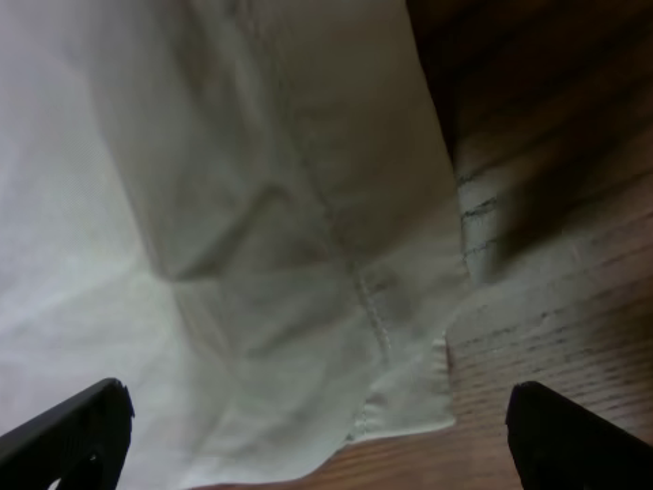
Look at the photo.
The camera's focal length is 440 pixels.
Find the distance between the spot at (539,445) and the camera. 8.3 centimeters
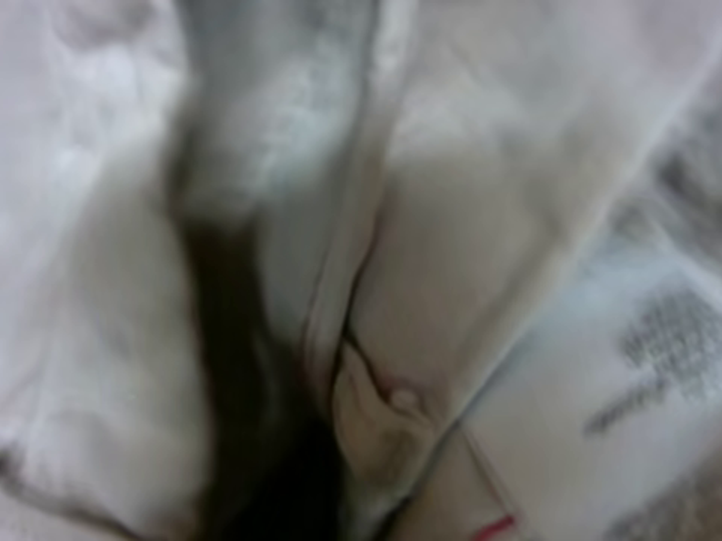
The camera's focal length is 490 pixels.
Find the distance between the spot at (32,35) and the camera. 15.7 centimeters
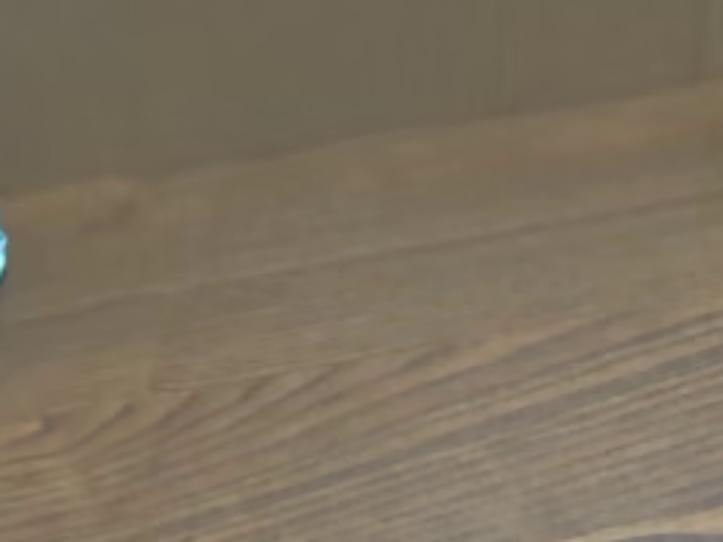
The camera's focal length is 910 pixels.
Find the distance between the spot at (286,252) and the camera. 49.7 centimeters
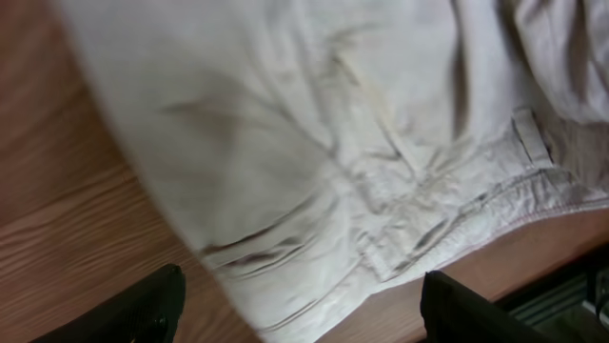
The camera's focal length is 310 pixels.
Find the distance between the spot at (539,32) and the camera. 24.0 centimeters
